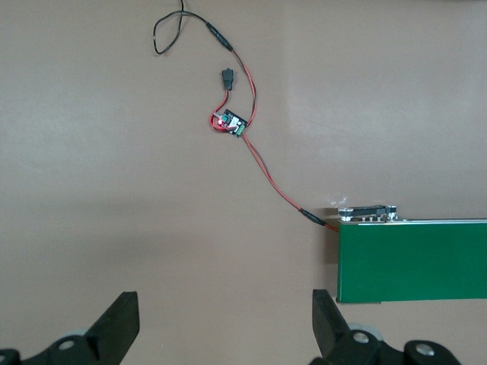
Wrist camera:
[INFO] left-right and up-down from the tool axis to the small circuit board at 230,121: 19 millimeters left / 150 millimeters up
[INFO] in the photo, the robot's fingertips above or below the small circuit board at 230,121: below
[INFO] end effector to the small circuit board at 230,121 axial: 413 millimeters
